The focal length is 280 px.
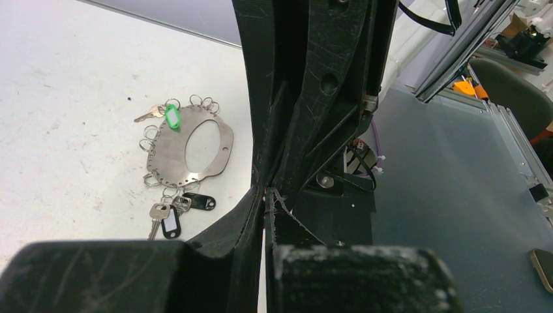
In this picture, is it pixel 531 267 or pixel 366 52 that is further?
pixel 531 267

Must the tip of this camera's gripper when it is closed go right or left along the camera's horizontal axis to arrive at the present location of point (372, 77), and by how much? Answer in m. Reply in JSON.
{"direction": "right", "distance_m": 0.062}

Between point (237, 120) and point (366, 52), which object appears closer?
point (366, 52)

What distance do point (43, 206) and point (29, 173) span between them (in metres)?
0.055

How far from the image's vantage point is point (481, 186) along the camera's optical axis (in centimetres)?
56.3

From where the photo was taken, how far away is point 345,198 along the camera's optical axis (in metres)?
0.456

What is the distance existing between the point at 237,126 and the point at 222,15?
1.071 feet

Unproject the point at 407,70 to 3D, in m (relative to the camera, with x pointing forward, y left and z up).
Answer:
(0.688, -0.324, 0.221)

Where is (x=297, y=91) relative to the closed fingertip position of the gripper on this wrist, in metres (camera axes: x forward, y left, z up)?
(0.004, -0.017, 0.054)

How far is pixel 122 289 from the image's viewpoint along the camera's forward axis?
30 millimetres

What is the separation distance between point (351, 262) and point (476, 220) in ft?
1.961

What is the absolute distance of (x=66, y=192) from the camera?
0.356m

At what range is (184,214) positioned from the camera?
0.378m

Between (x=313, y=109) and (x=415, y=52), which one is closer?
(x=313, y=109)

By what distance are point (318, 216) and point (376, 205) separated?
4.37 inches

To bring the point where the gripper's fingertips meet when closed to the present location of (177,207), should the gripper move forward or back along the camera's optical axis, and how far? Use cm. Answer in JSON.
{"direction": "forward", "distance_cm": 23.1}

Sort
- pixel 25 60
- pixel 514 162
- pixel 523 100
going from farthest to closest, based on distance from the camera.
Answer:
1. pixel 523 100
2. pixel 514 162
3. pixel 25 60

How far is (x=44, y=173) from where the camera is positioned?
363 millimetres

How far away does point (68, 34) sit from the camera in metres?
0.530

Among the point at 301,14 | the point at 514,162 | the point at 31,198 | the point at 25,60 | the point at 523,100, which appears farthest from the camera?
the point at 523,100

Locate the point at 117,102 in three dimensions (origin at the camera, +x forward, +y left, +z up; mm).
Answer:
(462, 259, 95)

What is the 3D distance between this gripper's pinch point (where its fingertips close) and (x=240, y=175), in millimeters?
291

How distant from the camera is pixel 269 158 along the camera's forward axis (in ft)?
0.497

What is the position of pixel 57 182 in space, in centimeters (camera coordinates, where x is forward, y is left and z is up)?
(36.1, 28.2, -2.9)

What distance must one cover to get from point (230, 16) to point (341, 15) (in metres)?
0.627

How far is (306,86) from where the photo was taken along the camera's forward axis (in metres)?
0.129

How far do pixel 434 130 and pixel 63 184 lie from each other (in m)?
0.704
